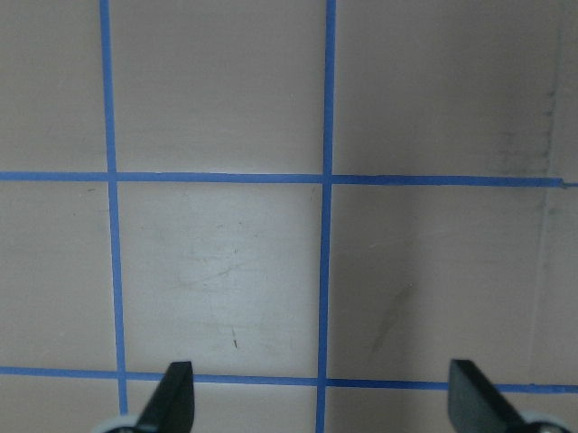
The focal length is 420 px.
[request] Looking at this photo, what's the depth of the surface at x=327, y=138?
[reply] 17.9 inches
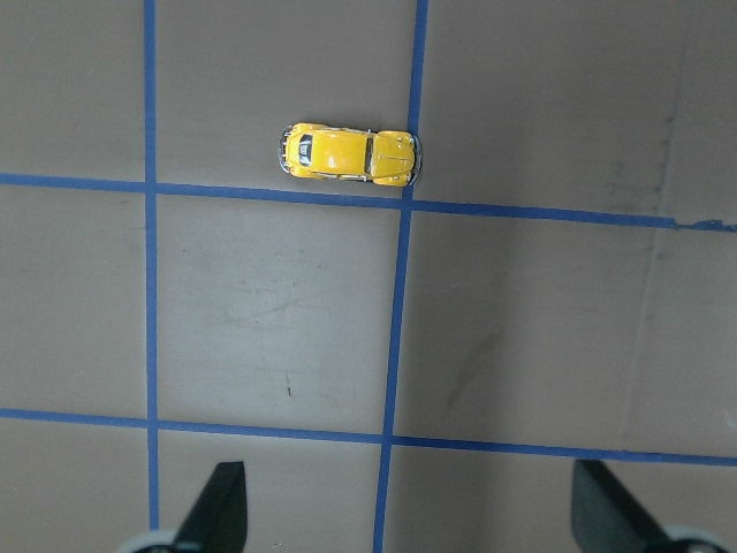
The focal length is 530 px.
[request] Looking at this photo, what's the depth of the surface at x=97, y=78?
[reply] 19.1 inches
